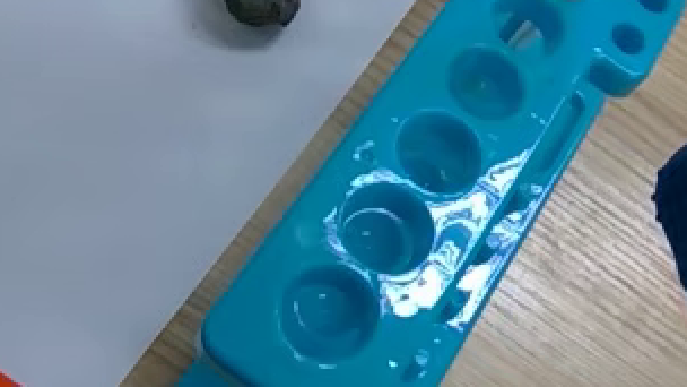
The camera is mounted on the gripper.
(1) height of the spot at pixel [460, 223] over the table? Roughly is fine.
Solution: Roughly 3 inches.
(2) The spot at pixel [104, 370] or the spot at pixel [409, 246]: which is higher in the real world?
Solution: The spot at pixel [409, 246].
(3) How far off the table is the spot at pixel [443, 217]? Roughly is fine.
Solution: Roughly 3 inches.
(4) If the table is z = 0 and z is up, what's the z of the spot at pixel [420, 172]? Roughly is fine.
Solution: Roughly 3 inches.
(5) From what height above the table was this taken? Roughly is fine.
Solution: Roughly 9 inches.
